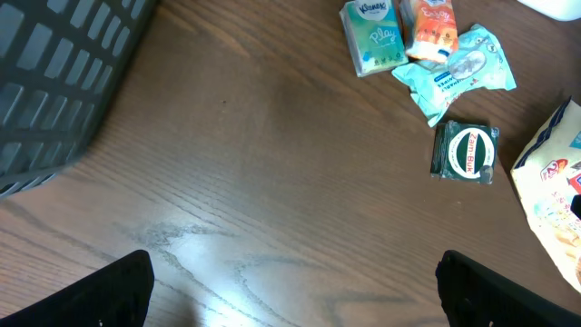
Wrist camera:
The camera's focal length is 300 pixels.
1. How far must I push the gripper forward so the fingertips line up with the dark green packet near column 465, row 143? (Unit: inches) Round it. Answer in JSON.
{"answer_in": 9}
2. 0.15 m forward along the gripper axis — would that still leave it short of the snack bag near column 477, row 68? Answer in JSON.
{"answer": true}
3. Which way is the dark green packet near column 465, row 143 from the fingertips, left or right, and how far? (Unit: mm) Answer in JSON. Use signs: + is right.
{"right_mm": 190}
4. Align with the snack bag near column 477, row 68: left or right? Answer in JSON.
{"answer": "right"}
